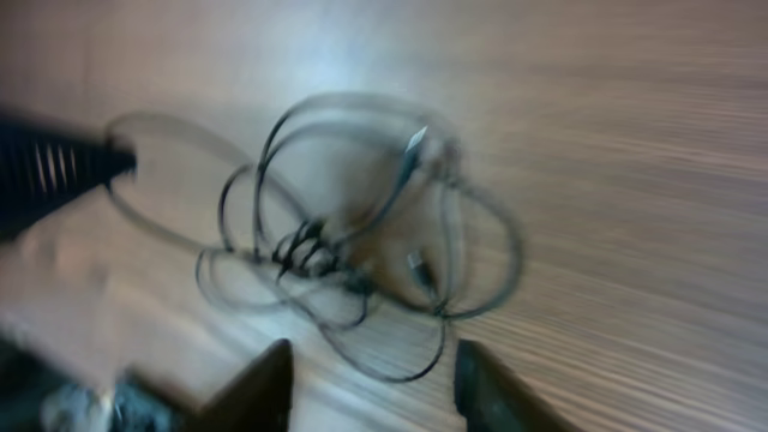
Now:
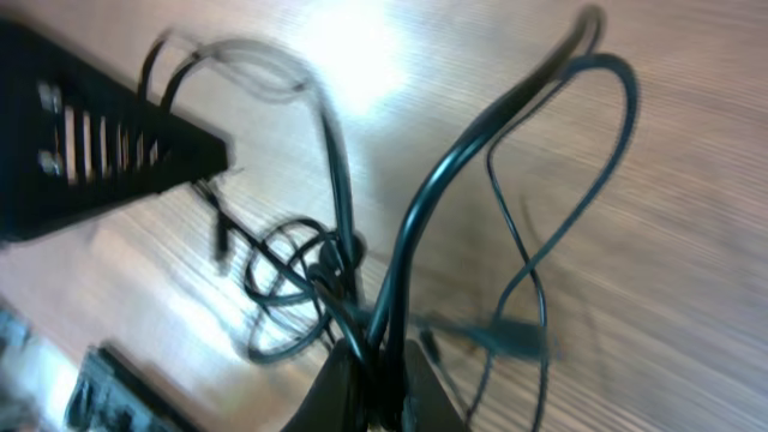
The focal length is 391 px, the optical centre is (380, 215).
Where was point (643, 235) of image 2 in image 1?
[480, 178]
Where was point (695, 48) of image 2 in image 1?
[479, 33]
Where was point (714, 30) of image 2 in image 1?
[487, 18]
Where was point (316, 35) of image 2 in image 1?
[232, 87]
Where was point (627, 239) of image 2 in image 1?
[469, 184]
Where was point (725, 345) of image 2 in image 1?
[551, 246]
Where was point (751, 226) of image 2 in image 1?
[546, 152]
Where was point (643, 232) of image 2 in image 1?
[479, 175]
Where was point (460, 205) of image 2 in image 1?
[354, 189]
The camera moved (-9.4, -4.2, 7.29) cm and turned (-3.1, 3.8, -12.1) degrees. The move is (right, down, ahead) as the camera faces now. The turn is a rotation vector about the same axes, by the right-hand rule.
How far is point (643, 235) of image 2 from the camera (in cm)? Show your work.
Same point in image 1: (480, 178)
Lens distortion: small
Without the rotation = (480, 178) rotated by (3.1, -3.8, 12.1) degrees = (461, 176)
Shift in x = 461 - 643 = -182 px
Pixels from centre = 461 - 380 = 81 px
Depth = (focal length · move right - pixels from centre · move ahead) / shift = (391 · (-9.4) - 81 · 7.29) / (-182) = (-3675.4 - 590.49) / (-182) = -4265.89 / (-182) = 23.4 cm
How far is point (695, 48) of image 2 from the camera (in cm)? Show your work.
Same point in image 1: (479, 33)
Lens distortion: small
Without the rotation = (479, 33) rotated by (3.1, -3.8, 12.1) degrees = (492, 33)
Shift in x = 492 - 695 = -203 px
Pixels from centre = 492 - 380 = 112 px
Depth = (focal length · move right - pixels from centre · move ahead) / shift = (391 · (-9.4) - 112 · 7.29) / (-203) = (-3675.4 - 816.48) / (-203) = -4491.88 / (-203) = 22.1 cm
